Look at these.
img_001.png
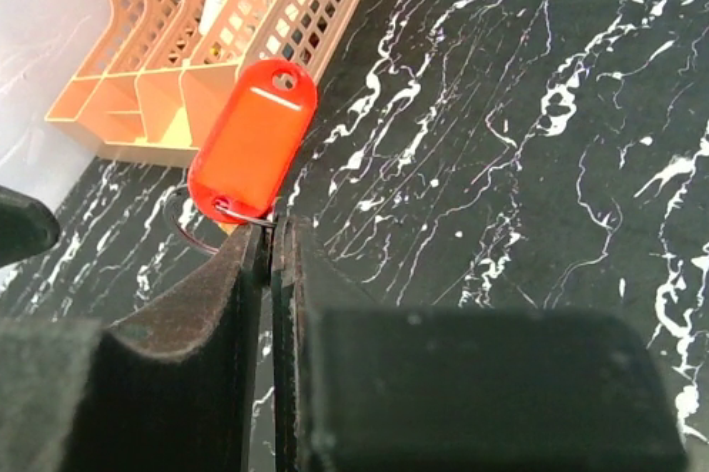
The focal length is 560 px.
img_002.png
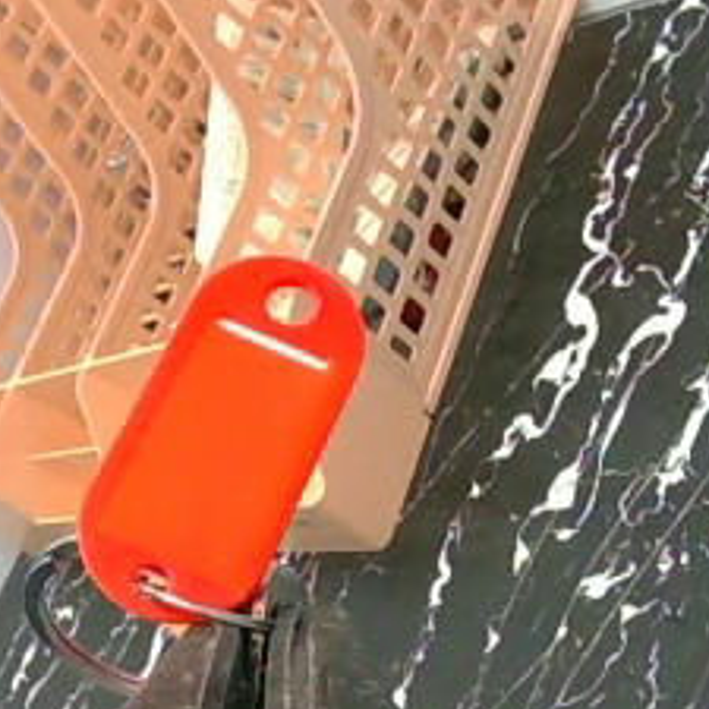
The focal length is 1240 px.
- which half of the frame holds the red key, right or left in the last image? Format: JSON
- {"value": "left"}
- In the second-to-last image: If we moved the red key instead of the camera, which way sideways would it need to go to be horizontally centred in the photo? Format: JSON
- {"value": "right"}
